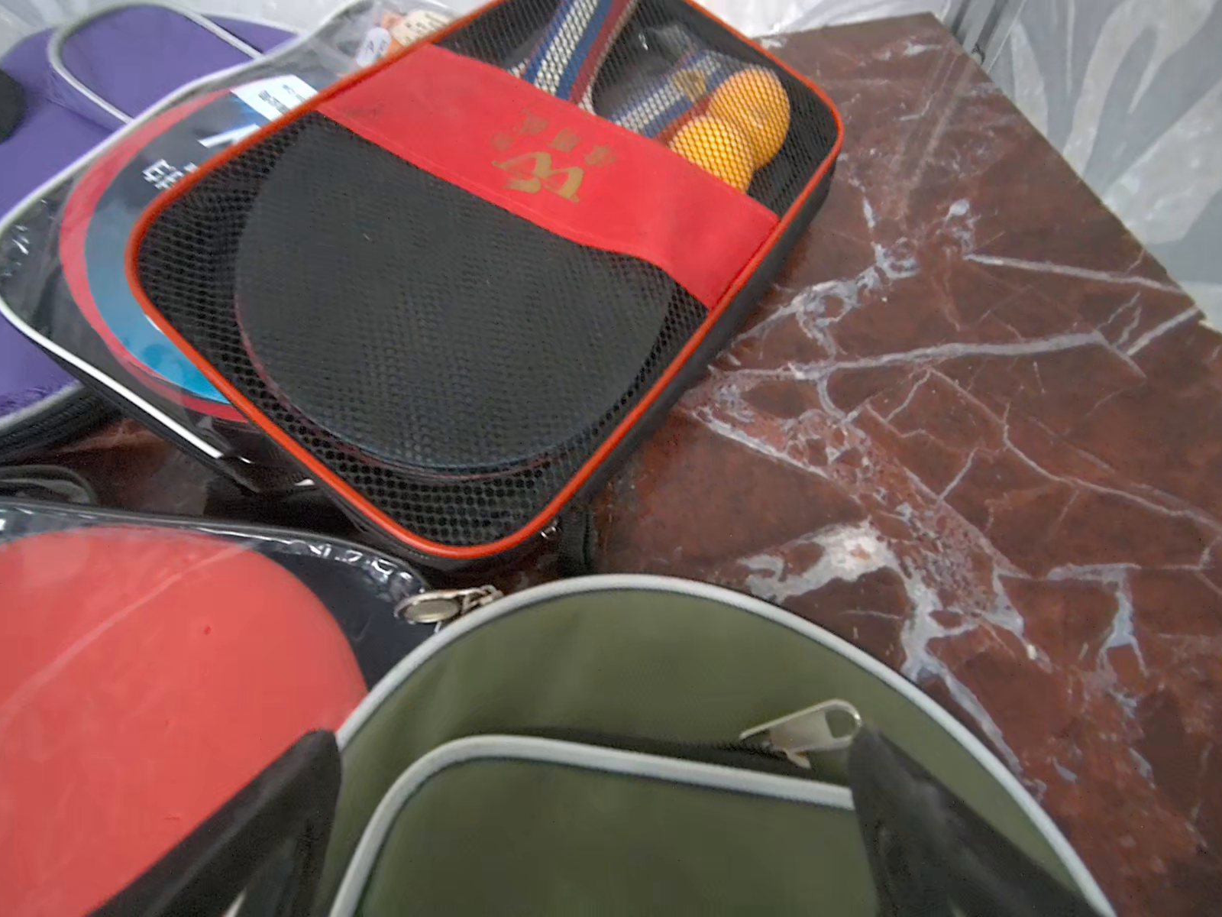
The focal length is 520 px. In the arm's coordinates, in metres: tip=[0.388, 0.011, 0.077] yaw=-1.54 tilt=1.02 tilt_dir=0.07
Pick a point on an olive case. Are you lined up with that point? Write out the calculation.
Olive case: pixel (586, 842)
Spot straight below the gripper: (600, 764)
Gap right in the picture ≈ -0.002 m
Gap up in the picture ≈ -0.014 m
Picture right, in the arm's axes = (cos(yaw), sin(yaw)) = (cos(-1.54), sin(-1.54)) = (0.031, -1.000)
Picture up, in the arm's axes = (-sin(yaw), cos(yaw)) = (1.000, 0.031)
Move = gap right * picture right + gap up * picture up = -0.002 * (0.031, -1.000) + (-0.014) * (1.000, 0.031) = (-0.014, 0.002) m
Target = tip + move = (0.388, 0.011) + (-0.014, 0.002) = (0.374, 0.013) m
Distance to move = sqrt((-0.014)^2 + 0.002^2) = 0.014 m
Lined up (within 0.02 m)? 0.014 < 0.02, so yes
